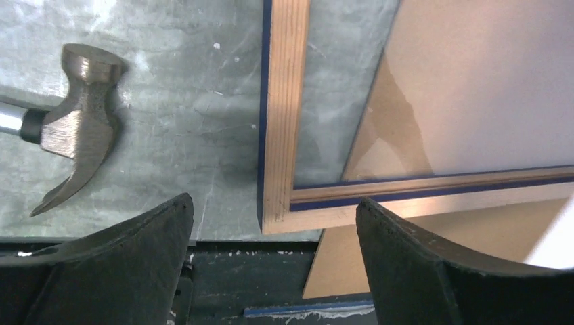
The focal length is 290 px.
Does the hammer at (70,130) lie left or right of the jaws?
In this image, the hammer at (70,130) sits on the gripper's left.

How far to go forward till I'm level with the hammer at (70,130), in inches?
The forward distance from the fingertips along the gripper's axis to the hammer at (70,130) is 0.2 in.

